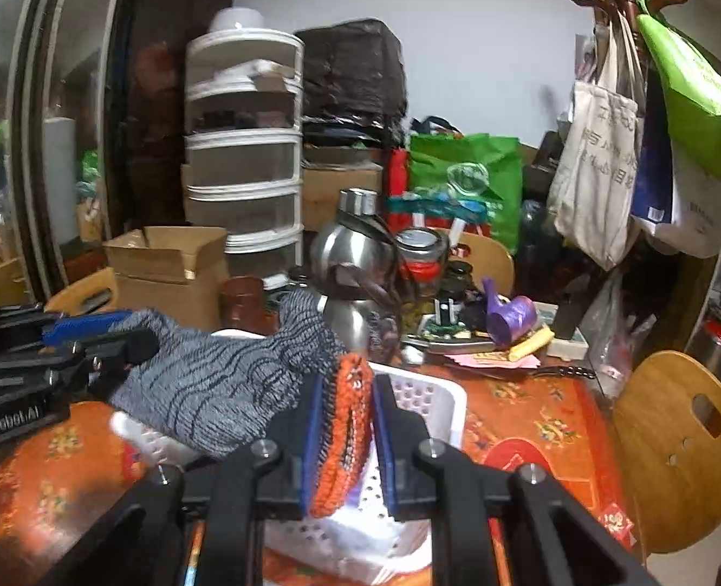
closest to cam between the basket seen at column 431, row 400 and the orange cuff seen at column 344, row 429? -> the orange cuff
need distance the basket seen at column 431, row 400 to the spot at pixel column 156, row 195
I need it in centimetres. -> approx. 118.1 centimeters
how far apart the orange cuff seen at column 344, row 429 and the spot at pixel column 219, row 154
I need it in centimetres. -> approx. 57.4 centimeters
